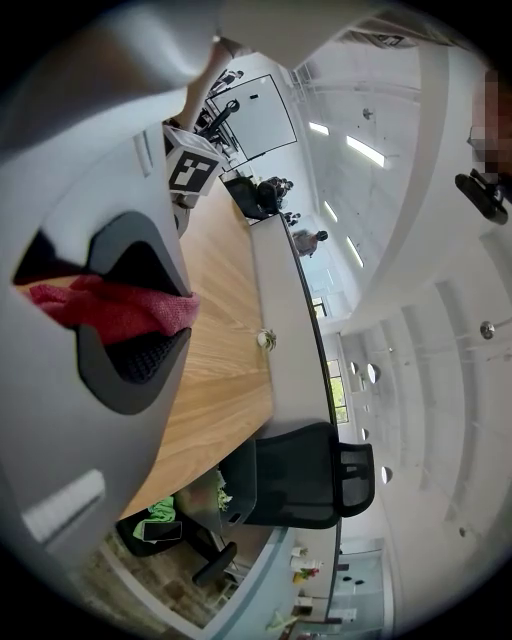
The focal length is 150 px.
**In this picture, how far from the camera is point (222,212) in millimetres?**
623

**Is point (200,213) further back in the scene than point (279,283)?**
no

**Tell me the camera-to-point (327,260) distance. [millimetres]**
5165

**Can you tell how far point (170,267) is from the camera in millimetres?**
72

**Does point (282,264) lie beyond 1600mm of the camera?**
no

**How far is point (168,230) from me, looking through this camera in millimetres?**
63

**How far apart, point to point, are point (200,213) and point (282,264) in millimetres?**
513

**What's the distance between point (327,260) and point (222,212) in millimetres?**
5520

